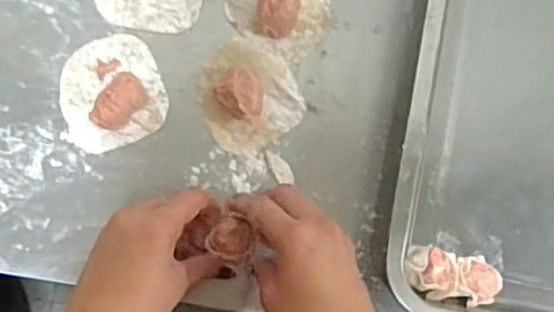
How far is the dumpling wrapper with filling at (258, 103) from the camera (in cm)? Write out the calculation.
Opposite edges: (252, 37), (252, 155)
Physical span ~ 8.6 cm
Span in the image = 155 - 37 = 118 px
Focal length ~ 690 px
Distance = focal length * physical span / span in the image = 690 * 8.6 / 118 = 50.3 cm
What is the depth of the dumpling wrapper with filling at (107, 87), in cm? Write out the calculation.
Opposite edges: (92, 41), (129, 145)
Physical span ~ 7.9 cm
Span in the image = sqrt((129 - 92)**2 + (145 - 41)**2) = 110 px
Distance = focal length * physical span / span in the image = 690 * 7.9 / 110 = 49.6 cm
